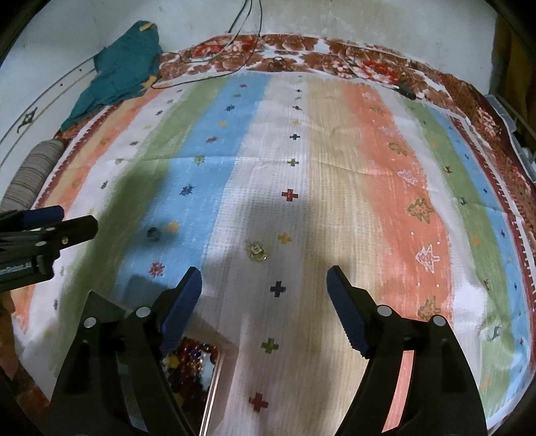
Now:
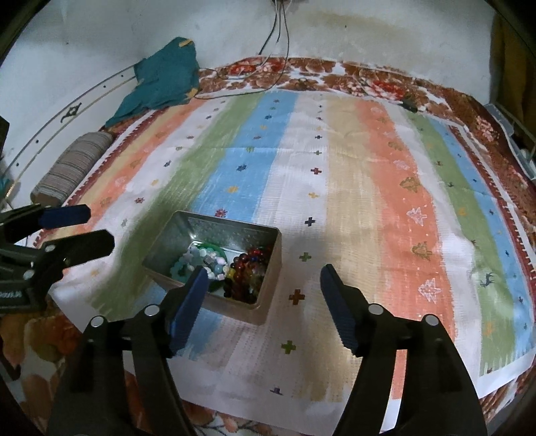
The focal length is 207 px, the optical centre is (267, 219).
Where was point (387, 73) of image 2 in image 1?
[378, 53]
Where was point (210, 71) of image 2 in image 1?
[173, 55]
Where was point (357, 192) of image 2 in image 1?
[350, 230]
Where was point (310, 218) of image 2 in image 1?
[278, 282]
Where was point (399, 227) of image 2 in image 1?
[405, 281]
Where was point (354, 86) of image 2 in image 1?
[340, 66]
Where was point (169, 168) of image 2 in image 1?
[105, 192]
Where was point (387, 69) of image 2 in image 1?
[379, 49]
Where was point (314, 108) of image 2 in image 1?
[291, 93]
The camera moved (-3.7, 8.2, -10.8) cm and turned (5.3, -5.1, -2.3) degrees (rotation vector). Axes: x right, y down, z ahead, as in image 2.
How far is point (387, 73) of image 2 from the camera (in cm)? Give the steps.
Match in image 1: (378, 53)
Lens distortion: too large to triangulate
Depth by eye ≈ 65.1 cm
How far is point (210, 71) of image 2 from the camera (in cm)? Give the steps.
Match in image 1: (173, 55)
Lens distortion: too large to triangulate
Depth by eye ≈ 84.2 cm
